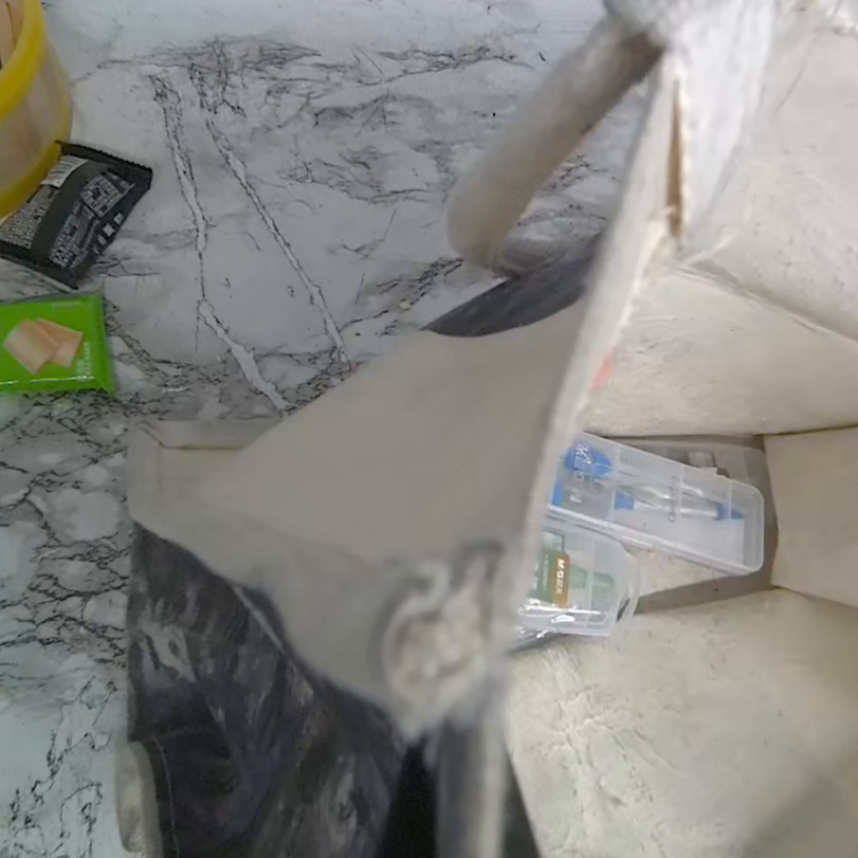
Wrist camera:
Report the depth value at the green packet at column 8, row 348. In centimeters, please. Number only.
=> 33
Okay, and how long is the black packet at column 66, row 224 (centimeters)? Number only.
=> 7
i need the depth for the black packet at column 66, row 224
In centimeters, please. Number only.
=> 35
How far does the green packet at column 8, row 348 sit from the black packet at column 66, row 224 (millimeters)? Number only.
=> 64
